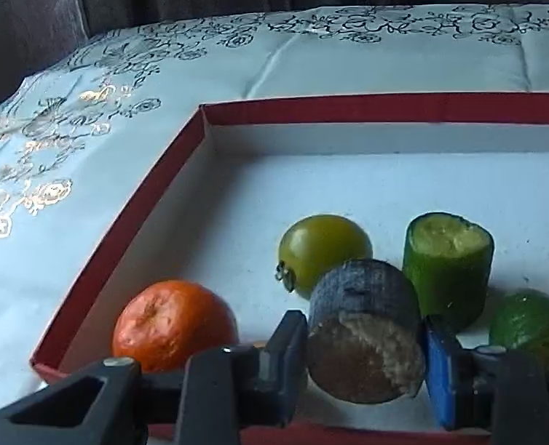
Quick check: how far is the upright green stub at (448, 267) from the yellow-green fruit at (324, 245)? 46mm.
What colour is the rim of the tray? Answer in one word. Red
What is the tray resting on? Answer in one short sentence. The tray is resting on a pale tablecloth with a shiny floral pattern.
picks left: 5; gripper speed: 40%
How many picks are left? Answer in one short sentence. There are 5 picks left.
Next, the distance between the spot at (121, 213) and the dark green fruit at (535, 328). 173mm.
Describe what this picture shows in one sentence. A gripper holds a dark stub over a shallow white tray with a red rim, which also has an orange fruit and several green items in it, on a patterned pale cloth.
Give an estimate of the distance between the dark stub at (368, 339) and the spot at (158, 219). 158mm.
